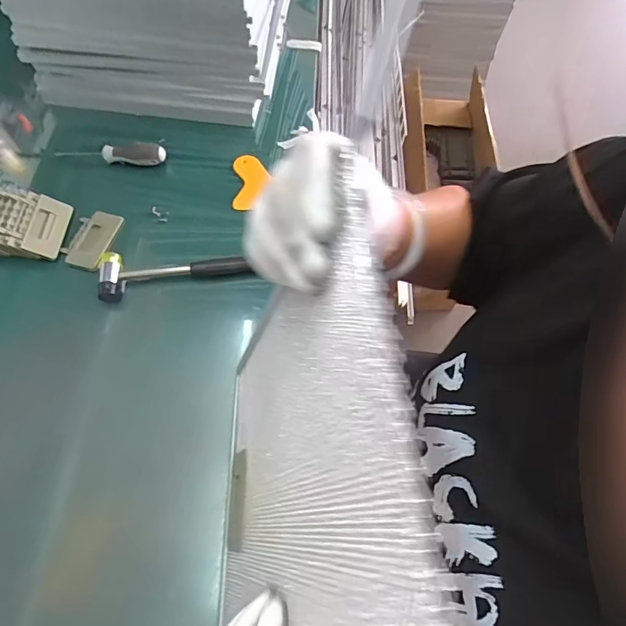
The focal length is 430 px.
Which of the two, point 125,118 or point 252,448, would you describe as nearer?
point 252,448

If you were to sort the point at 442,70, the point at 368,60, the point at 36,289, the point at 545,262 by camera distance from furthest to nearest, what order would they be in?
the point at 442,70 > the point at 368,60 > the point at 36,289 > the point at 545,262

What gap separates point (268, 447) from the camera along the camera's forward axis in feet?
1.165

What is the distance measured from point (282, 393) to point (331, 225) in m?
0.182

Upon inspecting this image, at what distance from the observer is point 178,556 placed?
26.29 inches

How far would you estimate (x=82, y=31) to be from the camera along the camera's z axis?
22.19 inches

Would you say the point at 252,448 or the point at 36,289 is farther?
the point at 36,289

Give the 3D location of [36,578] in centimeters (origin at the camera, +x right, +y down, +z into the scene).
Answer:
(-39.1, 37.5, 60.3)

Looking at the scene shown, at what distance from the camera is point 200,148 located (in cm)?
72.1

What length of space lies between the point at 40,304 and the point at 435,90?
4.977ft

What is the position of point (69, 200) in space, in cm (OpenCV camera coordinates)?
(-46.6, -21.5, 81.4)

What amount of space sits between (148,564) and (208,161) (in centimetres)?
66.3

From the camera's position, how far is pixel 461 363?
0.979ft

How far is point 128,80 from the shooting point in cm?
62.3

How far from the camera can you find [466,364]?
29.6cm

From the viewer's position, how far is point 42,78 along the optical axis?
0.643 meters

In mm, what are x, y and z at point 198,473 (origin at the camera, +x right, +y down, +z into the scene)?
(-192, 269, 715)

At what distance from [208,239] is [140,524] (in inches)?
21.95

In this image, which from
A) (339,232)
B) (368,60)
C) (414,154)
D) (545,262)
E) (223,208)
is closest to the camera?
(339,232)

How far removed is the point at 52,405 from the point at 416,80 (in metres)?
1.107

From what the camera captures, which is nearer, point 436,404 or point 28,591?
point 436,404

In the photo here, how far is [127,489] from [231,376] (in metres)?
0.243

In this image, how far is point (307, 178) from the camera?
20.1 centimetres
